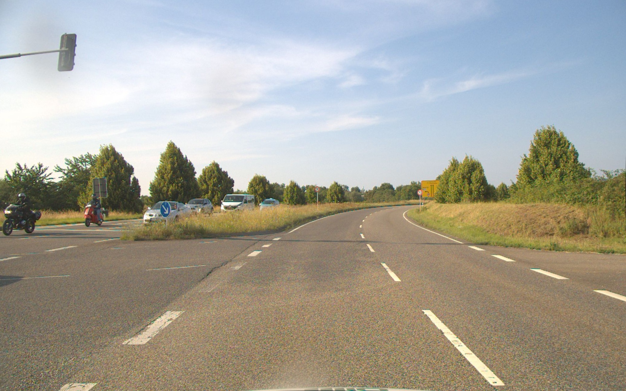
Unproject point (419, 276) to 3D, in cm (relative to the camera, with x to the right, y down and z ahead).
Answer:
(214, 169, 1107)

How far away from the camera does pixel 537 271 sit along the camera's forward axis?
40.0ft

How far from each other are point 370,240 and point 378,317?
1408 cm

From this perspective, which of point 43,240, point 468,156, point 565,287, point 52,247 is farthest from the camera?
point 468,156

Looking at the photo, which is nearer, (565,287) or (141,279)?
(565,287)

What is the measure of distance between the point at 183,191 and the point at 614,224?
6055cm

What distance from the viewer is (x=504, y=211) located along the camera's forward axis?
2640 centimetres

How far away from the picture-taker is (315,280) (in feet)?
34.0

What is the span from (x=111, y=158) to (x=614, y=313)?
5869cm

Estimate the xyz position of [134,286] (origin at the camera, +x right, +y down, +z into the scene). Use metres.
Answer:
(-3.33, 1.62, 9.53)

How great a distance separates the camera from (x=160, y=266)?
12.4 m

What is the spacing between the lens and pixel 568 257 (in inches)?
595

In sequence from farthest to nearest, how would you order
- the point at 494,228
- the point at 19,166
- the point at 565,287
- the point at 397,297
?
the point at 19,166, the point at 494,228, the point at 565,287, the point at 397,297

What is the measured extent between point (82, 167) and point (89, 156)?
2357mm

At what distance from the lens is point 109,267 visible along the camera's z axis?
12071mm

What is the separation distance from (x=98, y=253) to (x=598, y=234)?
60.1ft

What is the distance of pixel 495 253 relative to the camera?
1638 centimetres

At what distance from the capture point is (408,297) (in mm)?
8609

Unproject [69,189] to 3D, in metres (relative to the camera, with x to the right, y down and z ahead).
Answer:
(-32.49, -0.36, 68.69)

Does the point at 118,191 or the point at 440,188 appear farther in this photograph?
the point at 440,188

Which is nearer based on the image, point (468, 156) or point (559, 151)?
point (559, 151)

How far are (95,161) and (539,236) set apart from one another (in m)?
63.4

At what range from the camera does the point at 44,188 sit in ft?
223
